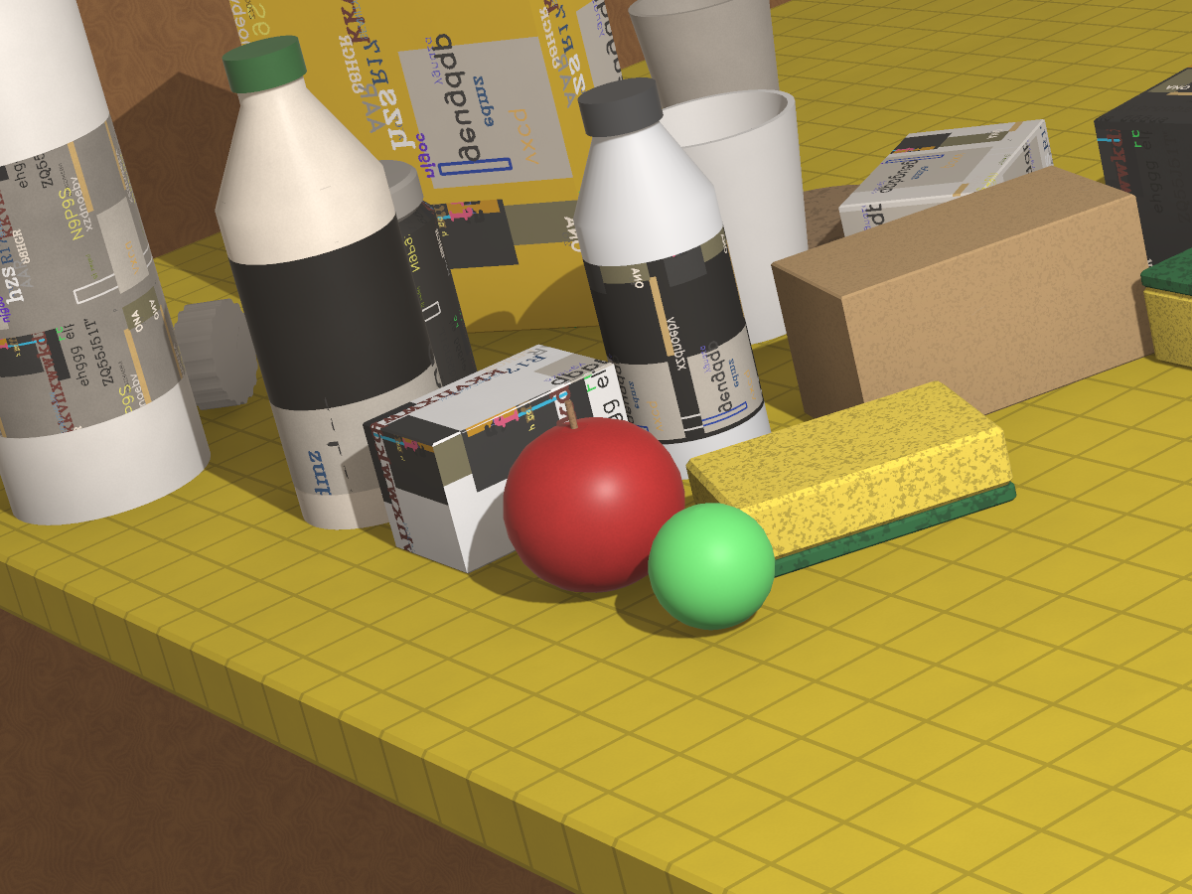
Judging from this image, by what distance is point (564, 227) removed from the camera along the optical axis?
4.653ft

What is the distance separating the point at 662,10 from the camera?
157.4 cm

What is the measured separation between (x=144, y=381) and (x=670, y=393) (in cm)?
24.9

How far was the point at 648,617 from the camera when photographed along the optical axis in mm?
1119

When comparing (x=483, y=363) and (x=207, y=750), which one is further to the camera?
(x=207, y=750)

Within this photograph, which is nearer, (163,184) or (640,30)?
(640,30)

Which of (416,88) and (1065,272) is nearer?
(1065,272)

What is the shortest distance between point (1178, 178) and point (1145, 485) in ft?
0.713

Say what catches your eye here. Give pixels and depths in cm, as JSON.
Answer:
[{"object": "box", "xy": [476, 448], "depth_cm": 118.8}, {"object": "sponge", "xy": [861, 475], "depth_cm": 112.2}]

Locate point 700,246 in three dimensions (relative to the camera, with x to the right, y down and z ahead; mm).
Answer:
(39, -75, 1207)

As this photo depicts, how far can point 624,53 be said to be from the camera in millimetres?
1918

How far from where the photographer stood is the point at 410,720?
108.5 centimetres

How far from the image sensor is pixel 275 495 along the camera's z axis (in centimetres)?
132.6

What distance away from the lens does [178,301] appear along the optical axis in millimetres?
1630

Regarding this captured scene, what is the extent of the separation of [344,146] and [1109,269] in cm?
29.4

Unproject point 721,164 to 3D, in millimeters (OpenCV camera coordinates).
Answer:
(51, -116, 1324)

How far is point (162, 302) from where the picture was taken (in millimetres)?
1361

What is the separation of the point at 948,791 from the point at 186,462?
50.9cm
